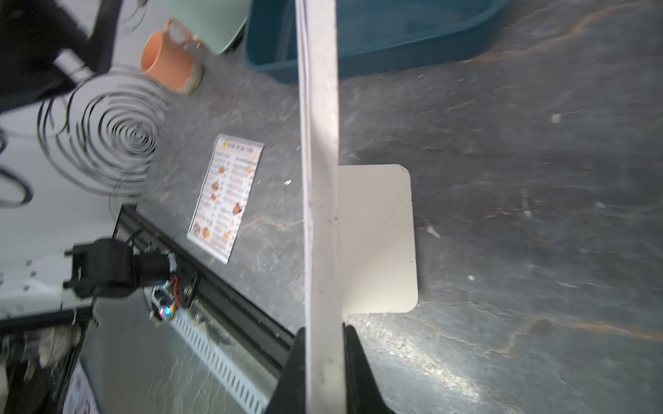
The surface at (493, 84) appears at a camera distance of 10 inches.
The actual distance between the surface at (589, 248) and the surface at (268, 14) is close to 20 inches.
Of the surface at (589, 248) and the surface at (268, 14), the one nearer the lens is the surface at (589, 248).
